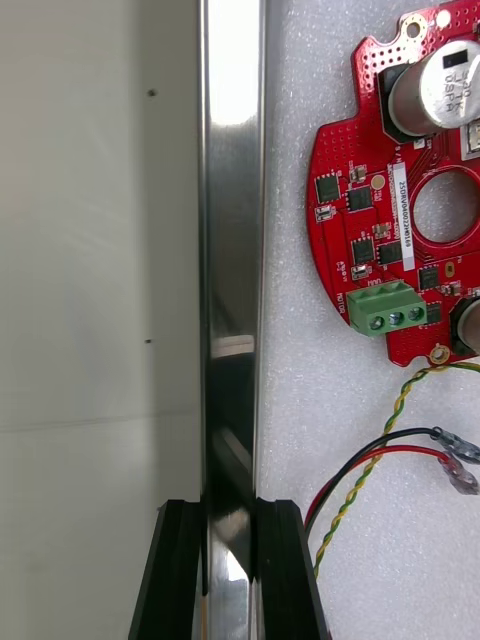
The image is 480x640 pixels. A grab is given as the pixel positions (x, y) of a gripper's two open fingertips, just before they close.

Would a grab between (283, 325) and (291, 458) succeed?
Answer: No

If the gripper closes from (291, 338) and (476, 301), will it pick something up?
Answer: Yes

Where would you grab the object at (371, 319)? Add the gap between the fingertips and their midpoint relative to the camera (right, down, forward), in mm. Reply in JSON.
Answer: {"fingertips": [[321, 319], [447, 298]], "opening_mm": 45, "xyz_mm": [52, -4, 134]}

